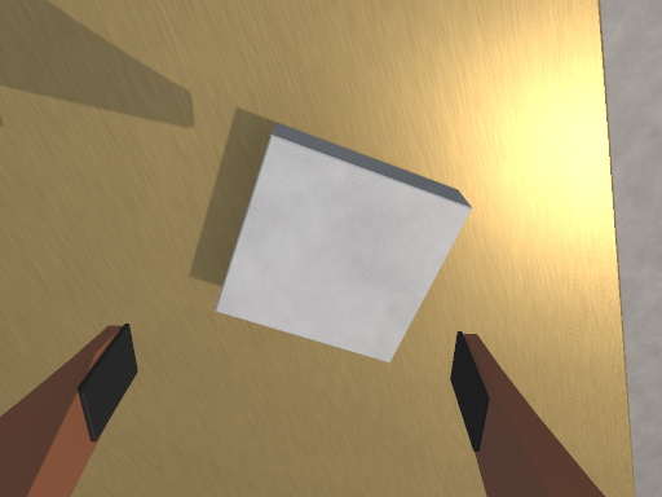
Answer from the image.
Checking point (x=102, y=369) against point (x=159, y=3), the one with less depth is point (x=102, y=369).
In terms of distance to the camera, between point (x=329, y=465) and the box near (x=339, y=245) the larger belongs to point (x=329, y=465).
The actual distance between point (x=102, y=369) and the box near (x=339, y=245) is close to 5.6 inches.
Measured point to point, point (x=329, y=465) and point (x=105, y=185) are 9.5 inches apart.
The estimated depth of point (x=105, y=185) from the camera is 9.9 inches.
Seen from the camera, point (x=347, y=146) lies at a depth of 9.6 inches.
